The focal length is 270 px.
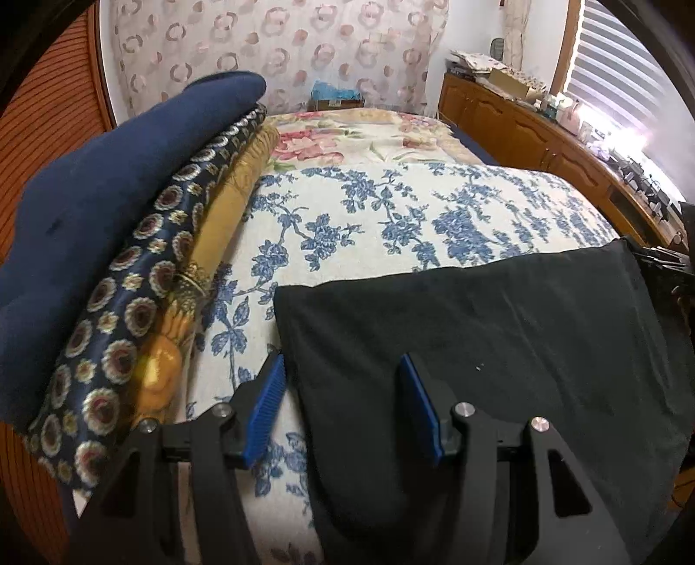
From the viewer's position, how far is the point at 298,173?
237 mm

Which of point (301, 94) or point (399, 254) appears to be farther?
point (301, 94)

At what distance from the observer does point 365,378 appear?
116mm

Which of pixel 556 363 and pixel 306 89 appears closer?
pixel 556 363

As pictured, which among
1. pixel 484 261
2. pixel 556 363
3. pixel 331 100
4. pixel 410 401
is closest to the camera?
pixel 410 401

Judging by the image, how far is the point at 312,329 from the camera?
5.02 inches

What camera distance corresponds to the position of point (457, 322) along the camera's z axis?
5.41 inches

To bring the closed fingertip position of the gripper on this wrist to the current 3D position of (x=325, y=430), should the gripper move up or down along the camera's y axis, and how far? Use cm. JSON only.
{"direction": "down", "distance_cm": 2.6}

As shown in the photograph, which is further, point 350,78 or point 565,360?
point 350,78

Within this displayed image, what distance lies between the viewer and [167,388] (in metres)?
0.087

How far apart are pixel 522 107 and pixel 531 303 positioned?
167.5cm

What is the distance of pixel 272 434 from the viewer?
0.107m

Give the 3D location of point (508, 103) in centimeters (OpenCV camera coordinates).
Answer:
(99.0, -111.1, 108.9)

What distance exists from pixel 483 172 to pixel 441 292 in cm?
22.5

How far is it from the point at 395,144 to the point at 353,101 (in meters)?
0.869

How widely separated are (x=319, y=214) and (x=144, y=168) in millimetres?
134

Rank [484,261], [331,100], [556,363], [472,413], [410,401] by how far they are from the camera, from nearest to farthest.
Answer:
1. [472,413]
2. [410,401]
3. [556,363]
4. [484,261]
5. [331,100]

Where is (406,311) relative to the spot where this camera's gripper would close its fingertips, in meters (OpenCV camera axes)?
(0.033, -0.022, 0.006)

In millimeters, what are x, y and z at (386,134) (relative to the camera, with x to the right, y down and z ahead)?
(169, -616, 942)

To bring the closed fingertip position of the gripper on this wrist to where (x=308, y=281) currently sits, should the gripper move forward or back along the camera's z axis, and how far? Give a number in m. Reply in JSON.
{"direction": "forward", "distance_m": 0.031}

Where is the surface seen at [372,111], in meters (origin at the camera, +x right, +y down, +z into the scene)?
(0.137, -0.867, 1.099)

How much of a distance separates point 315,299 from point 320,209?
0.097 m

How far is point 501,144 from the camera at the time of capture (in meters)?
1.280

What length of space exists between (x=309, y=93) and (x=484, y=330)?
191.5 centimetres

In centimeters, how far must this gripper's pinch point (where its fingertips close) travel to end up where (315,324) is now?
2.2

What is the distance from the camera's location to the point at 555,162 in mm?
943

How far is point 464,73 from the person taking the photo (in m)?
1.312
